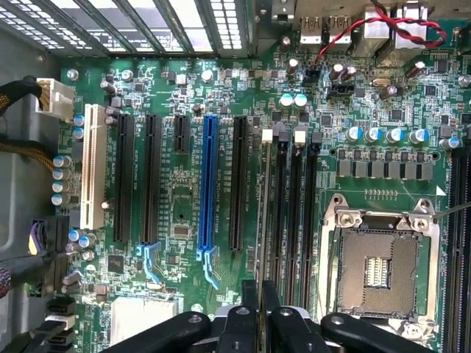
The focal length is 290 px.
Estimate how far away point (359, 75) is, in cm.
19.5
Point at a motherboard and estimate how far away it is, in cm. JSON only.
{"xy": [183, 96], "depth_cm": 20.6}
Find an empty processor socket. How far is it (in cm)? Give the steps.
Pixel: (379, 268)
Edges: (375, 316), (380, 229)
Apparent span = √((380 - 375)² + (316 - 229)²) = 87 px
True span ≈ 5.9 cm
Depth = focal length × true span / apparent span = 290 × 5.9 / 87 = 19.7 cm
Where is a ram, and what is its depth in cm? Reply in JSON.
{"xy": [260, 221], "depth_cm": 20.0}
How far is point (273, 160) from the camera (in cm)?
19.8
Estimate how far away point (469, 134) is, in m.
0.18
